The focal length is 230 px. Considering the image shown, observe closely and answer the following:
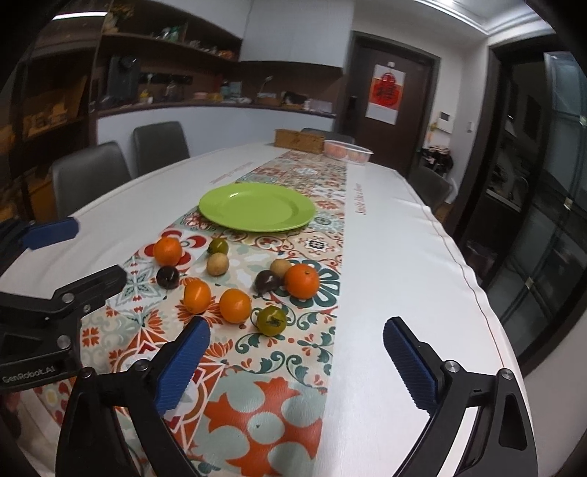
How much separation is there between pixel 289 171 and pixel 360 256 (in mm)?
471

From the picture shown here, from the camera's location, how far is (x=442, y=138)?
5.899ft

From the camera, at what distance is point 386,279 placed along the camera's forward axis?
12.26 inches

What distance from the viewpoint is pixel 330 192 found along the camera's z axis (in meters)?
0.59

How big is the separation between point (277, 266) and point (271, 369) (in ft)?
0.40

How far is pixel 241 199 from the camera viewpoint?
1.470 feet

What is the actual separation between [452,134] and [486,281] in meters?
1.57

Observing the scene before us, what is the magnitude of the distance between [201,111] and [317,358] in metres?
1.72

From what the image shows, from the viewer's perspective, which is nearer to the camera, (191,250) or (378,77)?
(191,250)

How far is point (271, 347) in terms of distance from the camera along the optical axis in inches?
7.84

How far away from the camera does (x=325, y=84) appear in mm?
1809

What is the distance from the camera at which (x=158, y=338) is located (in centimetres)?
17.7

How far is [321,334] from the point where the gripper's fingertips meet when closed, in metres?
0.10

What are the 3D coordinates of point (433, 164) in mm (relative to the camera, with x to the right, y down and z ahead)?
(1292, -837, 1752)

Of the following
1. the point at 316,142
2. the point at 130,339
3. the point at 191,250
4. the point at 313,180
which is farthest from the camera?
the point at 316,142

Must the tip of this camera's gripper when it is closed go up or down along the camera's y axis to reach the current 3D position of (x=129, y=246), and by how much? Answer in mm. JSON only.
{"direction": "up", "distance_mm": 46}

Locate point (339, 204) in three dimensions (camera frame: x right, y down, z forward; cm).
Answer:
(10.0, -11.2, 52.0)

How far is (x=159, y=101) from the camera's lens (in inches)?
48.27

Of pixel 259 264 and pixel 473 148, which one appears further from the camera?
pixel 473 148

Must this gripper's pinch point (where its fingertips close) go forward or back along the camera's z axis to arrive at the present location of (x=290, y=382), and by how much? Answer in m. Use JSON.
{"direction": "forward", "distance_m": 0.041}

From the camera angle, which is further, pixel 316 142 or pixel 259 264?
pixel 316 142

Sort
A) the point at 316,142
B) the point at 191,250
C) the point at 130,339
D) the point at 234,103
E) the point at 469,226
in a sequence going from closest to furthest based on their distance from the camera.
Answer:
the point at 130,339 < the point at 191,250 < the point at 316,142 < the point at 469,226 < the point at 234,103

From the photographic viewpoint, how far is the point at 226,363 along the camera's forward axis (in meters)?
0.17

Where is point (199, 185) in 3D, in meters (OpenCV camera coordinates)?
(-0.243, -0.165, 0.506)

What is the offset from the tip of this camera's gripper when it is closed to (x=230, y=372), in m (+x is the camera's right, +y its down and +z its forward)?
(-0.058, 0.066, 0.040)

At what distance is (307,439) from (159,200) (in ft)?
1.61

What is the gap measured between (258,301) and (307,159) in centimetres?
82.6
